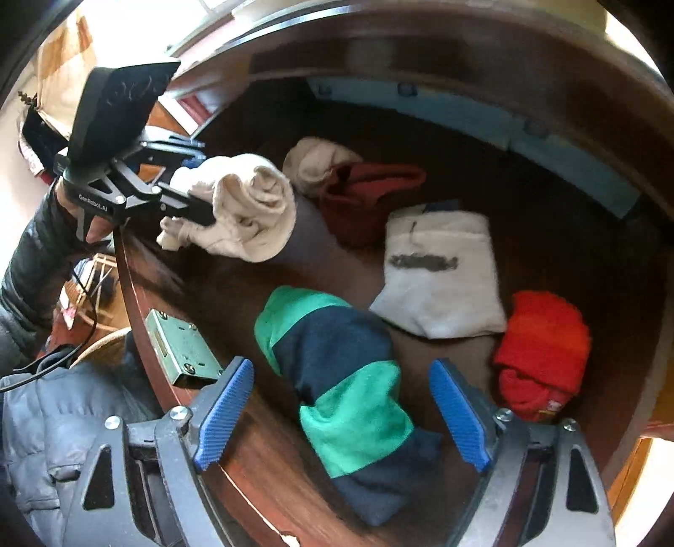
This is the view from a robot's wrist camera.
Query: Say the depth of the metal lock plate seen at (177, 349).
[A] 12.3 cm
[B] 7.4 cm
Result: [A]
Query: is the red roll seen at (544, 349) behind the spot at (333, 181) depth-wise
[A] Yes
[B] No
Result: [B]
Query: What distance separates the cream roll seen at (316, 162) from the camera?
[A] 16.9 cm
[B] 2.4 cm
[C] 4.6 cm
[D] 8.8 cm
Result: [A]
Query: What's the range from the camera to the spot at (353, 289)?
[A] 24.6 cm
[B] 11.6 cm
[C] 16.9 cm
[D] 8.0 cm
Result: [C]
